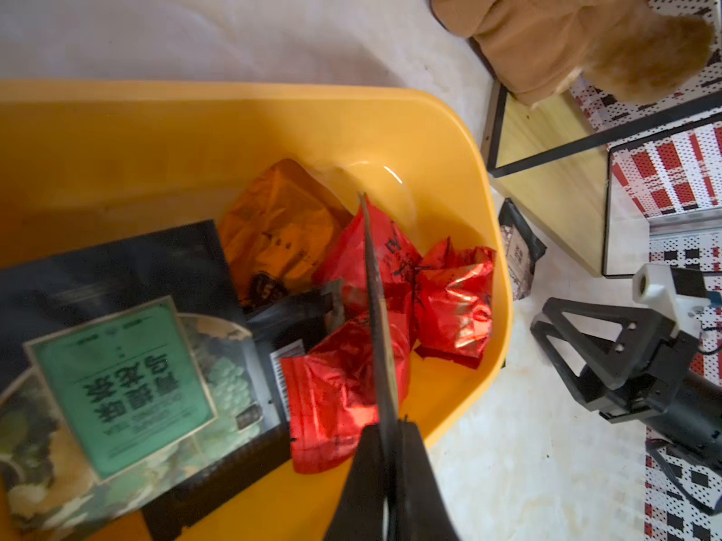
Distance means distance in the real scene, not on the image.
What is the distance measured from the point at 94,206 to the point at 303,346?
0.105 meters

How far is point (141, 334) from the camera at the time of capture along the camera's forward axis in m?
0.113

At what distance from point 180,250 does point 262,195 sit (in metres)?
0.047

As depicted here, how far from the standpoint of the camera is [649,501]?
53.5cm

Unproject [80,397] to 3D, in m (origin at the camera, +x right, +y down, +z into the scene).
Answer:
(-0.089, 0.038, 0.106)

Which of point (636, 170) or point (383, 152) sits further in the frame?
point (636, 170)

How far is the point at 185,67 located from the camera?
0.162 meters

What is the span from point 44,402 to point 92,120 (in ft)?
0.273

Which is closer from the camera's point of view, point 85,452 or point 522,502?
point 85,452

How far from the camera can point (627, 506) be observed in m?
0.452

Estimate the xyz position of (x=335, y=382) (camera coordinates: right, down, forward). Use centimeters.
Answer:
(-1.1, 4.8, 14.2)

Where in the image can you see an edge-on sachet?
(371, 291)

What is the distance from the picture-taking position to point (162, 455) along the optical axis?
0.387 feet

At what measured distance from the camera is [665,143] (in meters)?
0.449

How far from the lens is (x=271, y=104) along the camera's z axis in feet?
0.402

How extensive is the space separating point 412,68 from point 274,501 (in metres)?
0.283

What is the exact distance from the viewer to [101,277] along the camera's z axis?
4.31 inches

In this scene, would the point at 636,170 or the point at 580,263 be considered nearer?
the point at 580,263
